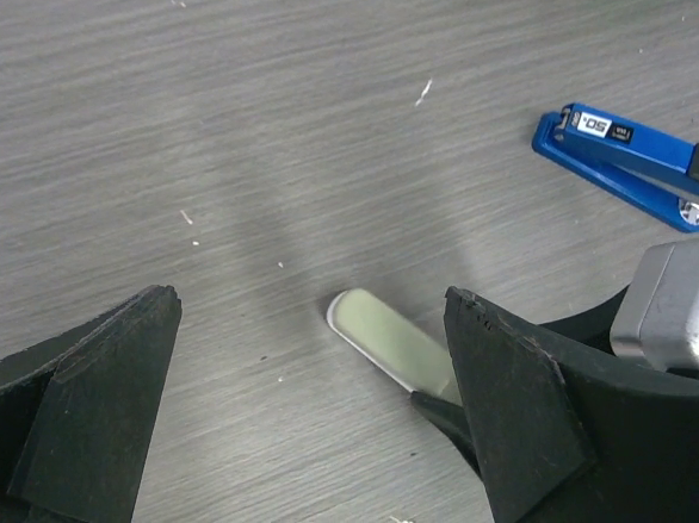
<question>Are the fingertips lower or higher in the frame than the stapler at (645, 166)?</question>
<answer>lower</answer>
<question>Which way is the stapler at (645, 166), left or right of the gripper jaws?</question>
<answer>right</answer>
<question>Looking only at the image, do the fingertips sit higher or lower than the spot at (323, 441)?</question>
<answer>higher</answer>
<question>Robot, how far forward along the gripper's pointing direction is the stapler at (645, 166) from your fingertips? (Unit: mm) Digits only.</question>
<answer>151</answer>
